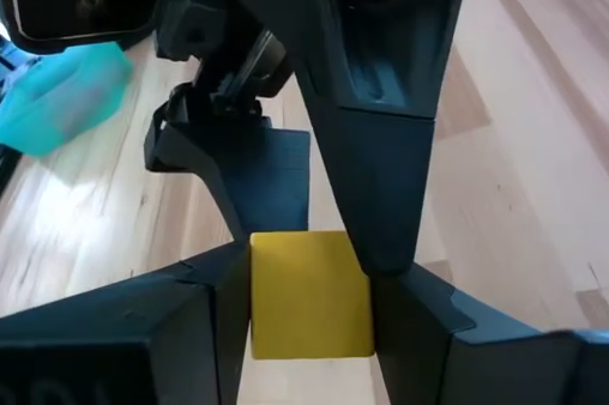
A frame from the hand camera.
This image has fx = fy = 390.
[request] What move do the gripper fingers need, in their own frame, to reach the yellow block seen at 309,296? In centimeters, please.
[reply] 0.0 cm to the right, 0.1 cm down, 1.5 cm back
